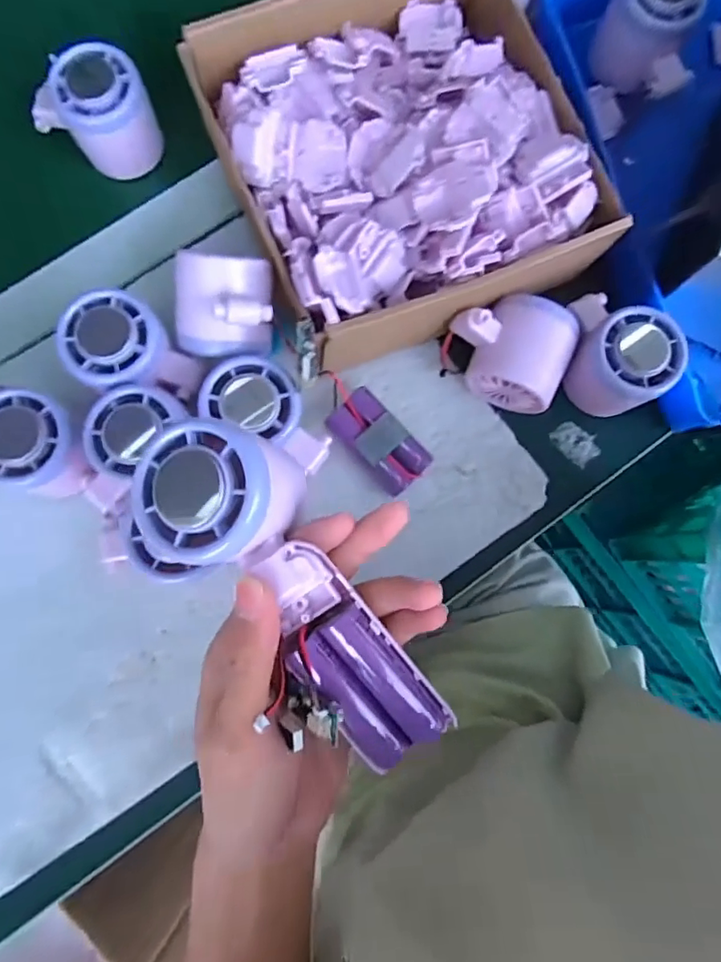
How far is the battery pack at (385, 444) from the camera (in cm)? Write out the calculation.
Opposite edges: (334, 381), (424, 472)
Physical size ≈ 8.0 cm
Size in pixels = √((424 - 334)² + (472 - 381)²) = 128 px
Focal length ≈ 550 px
Depth = focal length · physical size / size in pixels = 550 · 8.0 / 128 = 34.4 cm
